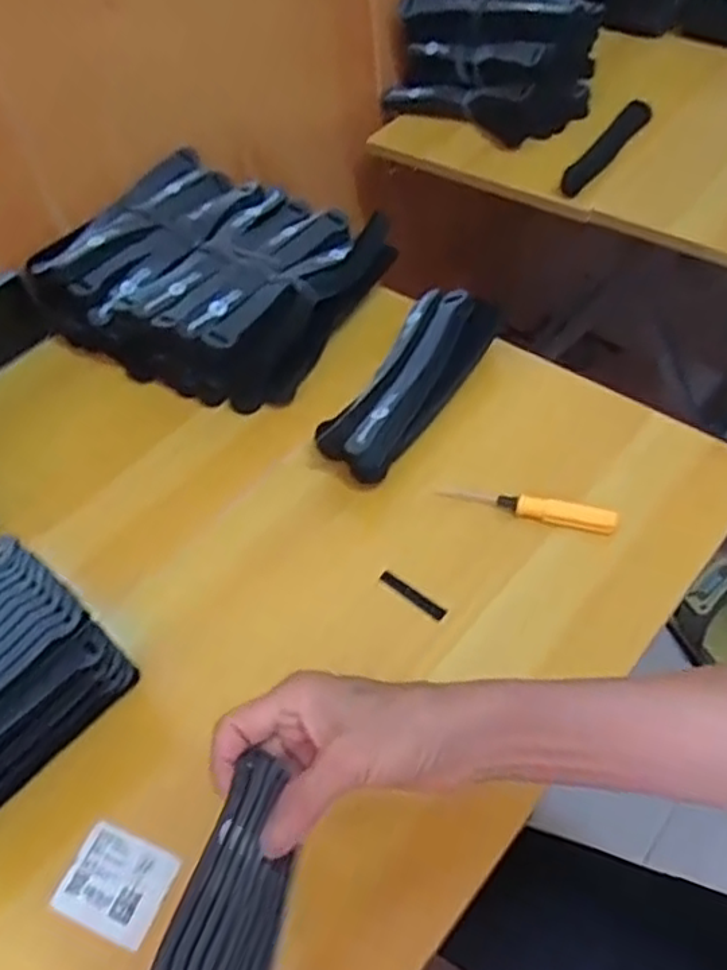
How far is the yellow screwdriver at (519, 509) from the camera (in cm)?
55.1
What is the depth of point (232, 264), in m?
0.65
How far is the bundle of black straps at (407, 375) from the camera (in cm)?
62.6
